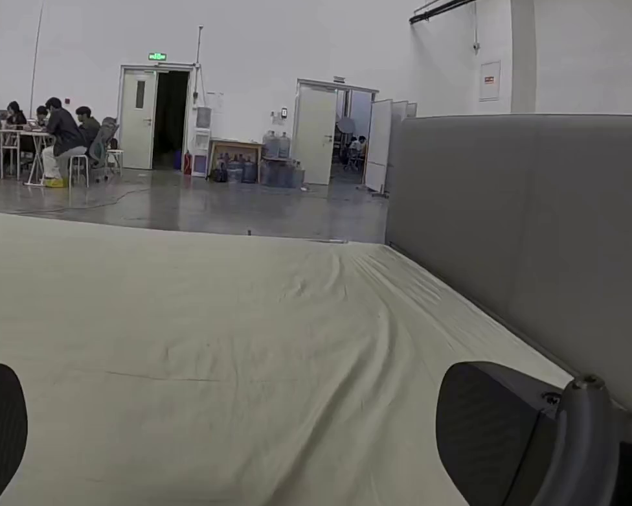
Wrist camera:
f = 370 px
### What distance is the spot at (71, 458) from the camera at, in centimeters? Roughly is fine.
33cm

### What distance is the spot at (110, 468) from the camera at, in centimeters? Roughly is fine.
34cm

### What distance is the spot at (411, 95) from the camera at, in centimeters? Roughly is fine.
765cm

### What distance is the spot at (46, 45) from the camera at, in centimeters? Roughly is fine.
514cm

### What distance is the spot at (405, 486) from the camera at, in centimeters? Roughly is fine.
40cm

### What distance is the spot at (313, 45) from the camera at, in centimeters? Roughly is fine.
674cm

